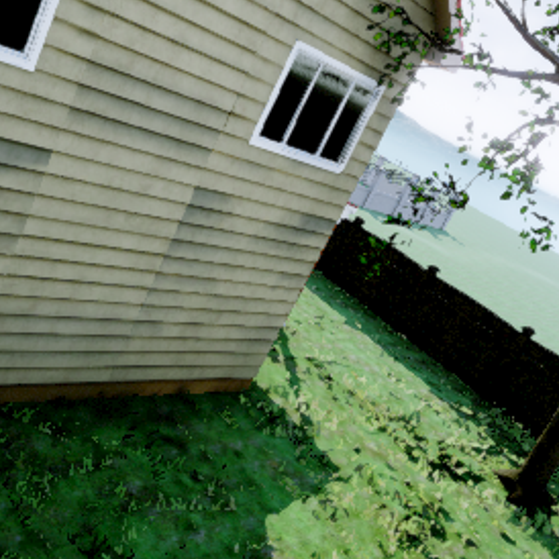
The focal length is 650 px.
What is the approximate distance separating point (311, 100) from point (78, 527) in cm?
584

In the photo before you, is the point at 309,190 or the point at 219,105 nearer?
the point at 219,105

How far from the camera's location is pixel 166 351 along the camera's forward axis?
9362mm

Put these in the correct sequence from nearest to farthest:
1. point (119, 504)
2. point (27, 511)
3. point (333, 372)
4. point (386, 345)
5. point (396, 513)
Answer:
1. point (27, 511)
2. point (119, 504)
3. point (396, 513)
4. point (333, 372)
5. point (386, 345)

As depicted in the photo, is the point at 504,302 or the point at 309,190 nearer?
the point at 309,190

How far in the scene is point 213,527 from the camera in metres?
7.85

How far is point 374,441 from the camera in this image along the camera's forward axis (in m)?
11.8

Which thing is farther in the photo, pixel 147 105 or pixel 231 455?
pixel 231 455

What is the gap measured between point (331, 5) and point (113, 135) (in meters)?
3.19

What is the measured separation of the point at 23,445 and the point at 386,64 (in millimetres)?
6664

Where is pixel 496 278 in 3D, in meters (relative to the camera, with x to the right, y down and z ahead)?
(11.48, -0.17, 36.13)

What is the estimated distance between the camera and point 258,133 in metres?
8.24

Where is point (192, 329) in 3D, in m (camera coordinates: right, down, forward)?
(-1.29, 0.71, 9.47)

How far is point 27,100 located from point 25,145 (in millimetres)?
469

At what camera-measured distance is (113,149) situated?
22.9 ft

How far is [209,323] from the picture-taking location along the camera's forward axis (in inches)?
379

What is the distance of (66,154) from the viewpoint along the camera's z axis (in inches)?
261

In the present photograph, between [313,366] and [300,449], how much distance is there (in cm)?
343

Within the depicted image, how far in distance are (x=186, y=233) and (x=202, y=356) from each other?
93.2 inches

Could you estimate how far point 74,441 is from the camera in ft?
26.1

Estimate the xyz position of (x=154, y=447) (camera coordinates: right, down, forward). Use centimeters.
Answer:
(-168, 219, 862)

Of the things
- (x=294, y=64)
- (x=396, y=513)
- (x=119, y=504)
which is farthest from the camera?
(x=396, y=513)

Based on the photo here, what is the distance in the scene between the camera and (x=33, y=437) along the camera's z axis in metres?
7.66
